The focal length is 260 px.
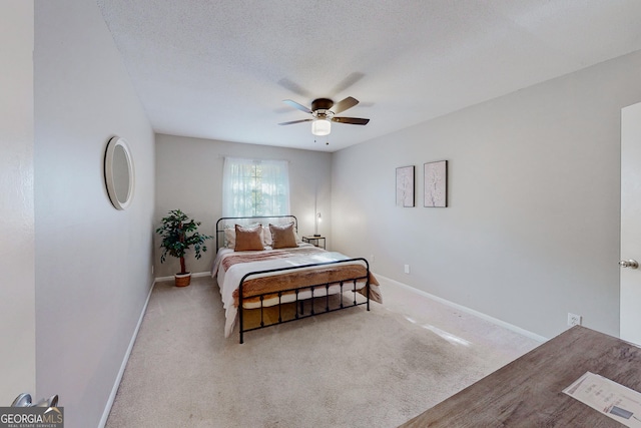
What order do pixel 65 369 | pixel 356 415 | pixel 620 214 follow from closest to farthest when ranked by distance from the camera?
pixel 65 369 < pixel 356 415 < pixel 620 214

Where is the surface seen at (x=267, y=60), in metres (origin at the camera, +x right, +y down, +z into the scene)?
(-0.44, -1.29, 2.22)

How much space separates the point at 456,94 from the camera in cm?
288

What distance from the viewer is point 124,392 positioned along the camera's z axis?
1.91 meters

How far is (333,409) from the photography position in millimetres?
1768

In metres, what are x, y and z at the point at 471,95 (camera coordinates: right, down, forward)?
(1.66, -1.30, 2.91)

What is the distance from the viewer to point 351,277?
3193 millimetres

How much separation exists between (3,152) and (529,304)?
12.1 feet

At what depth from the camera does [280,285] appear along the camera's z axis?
277 centimetres

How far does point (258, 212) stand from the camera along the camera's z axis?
5.27 m

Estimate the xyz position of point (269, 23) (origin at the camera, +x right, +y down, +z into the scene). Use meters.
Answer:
(-0.34, -1.29, 1.79)

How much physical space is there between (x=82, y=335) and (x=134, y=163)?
174 cm

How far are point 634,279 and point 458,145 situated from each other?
6.83 feet

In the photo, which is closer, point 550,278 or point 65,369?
point 65,369

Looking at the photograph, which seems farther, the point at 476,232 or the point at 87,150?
the point at 476,232

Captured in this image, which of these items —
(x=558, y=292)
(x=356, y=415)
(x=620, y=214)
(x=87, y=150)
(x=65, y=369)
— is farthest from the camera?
(x=558, y=292)

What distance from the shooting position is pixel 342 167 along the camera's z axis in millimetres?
5668

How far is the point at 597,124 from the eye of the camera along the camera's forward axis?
2262mm

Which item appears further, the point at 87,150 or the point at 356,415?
the point at 356,415

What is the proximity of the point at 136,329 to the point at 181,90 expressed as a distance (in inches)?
99.6

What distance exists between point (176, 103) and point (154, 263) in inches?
106

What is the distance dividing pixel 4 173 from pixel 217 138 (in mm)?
4680

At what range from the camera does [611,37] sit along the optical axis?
1912mm
